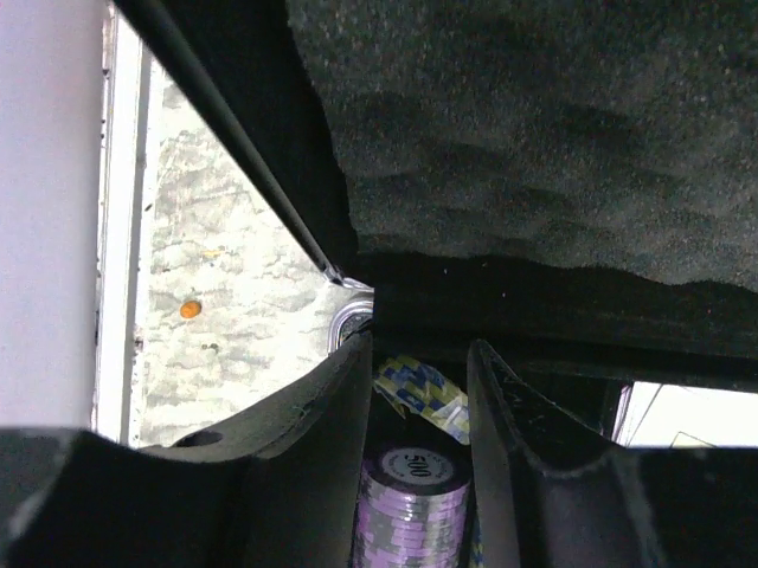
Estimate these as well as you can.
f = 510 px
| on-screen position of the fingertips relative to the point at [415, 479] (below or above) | above |
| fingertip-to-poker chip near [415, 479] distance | 0.055 metres |
